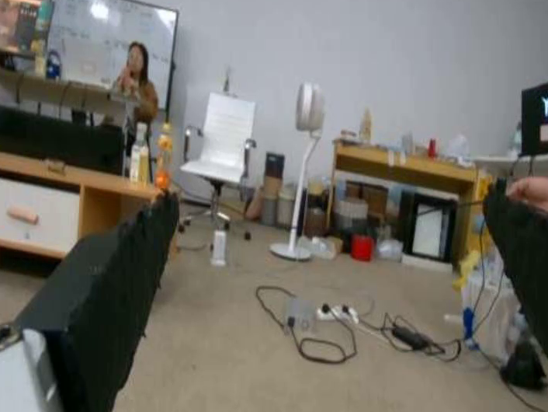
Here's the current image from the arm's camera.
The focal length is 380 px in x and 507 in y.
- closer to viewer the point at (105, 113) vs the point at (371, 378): The point at (371, 378)
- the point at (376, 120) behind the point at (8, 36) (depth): 1.56 metres
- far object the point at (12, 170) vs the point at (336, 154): The point at (336, 154)
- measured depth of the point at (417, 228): 3.49 metres
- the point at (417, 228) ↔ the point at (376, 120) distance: 1.34 metres
